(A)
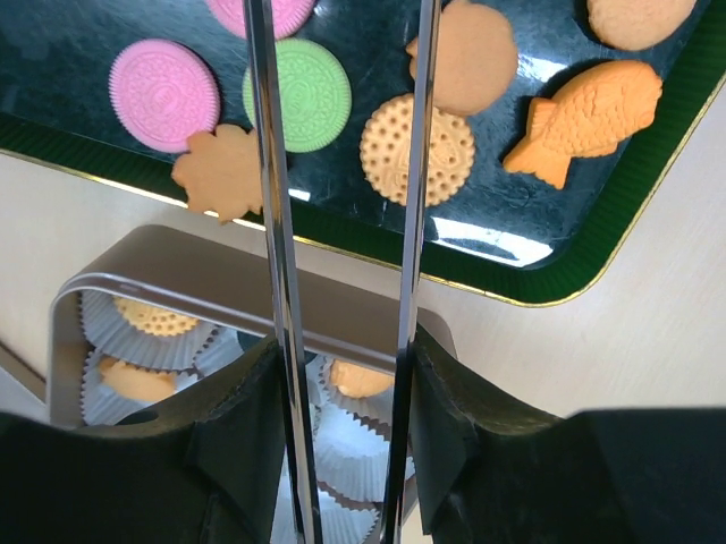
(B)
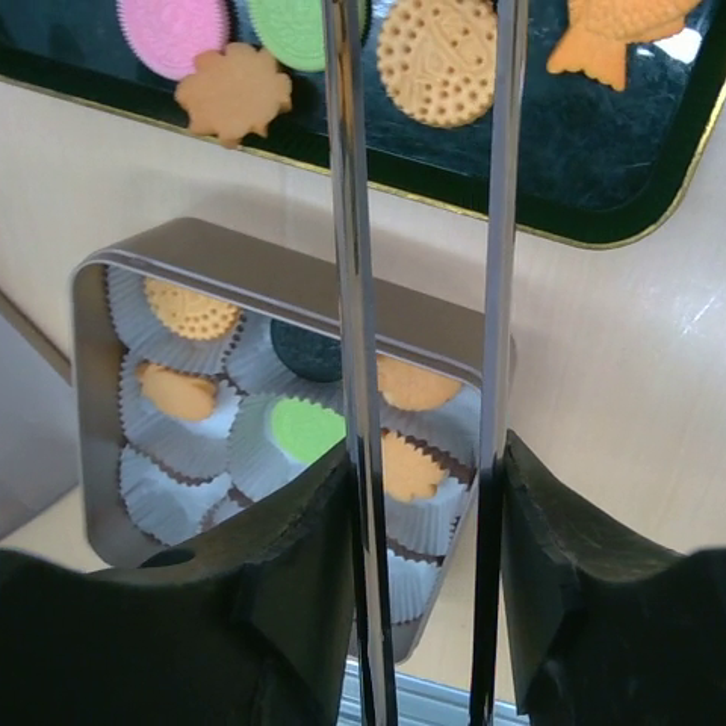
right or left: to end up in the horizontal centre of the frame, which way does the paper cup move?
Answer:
right
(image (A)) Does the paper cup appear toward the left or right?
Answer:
left
